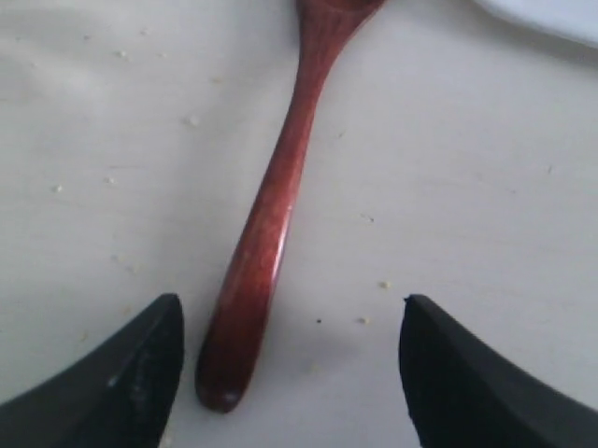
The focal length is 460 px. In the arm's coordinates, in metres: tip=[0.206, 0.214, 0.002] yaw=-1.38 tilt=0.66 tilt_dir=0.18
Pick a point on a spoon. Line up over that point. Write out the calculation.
Spoon: at (329, 22)
Where the gripper would land: (293, 328)
Offset right in the picture ~ 0.010 m
Offset up in the picture ~ 0.106 m
Picture right, in the arm's axes = (cos(yaw), sin(yaw)) = (cos(-1.38), sin(-1.38)) = (0.190, -0.982)
Picture up, in the arm's axes = (-sin(yaw), cos(yaw)) = (0.982, 0.190)
Move = offset right * picture right + offset up * picture up = 0.010 * (0.190, -0.982) + 0.106 * (0.982, 0.190) = (0.106, 0.010) m
Target = tip + move = (0.206, 0.214) + (0.106, 0.010) = (0.312, 0.224) m
Distance to move = sqrt(0.106**2 + 0.010**2) = 0.106 m
Lined up to begin with (within 0.02 m)? 0.106 >= 0.02, so no
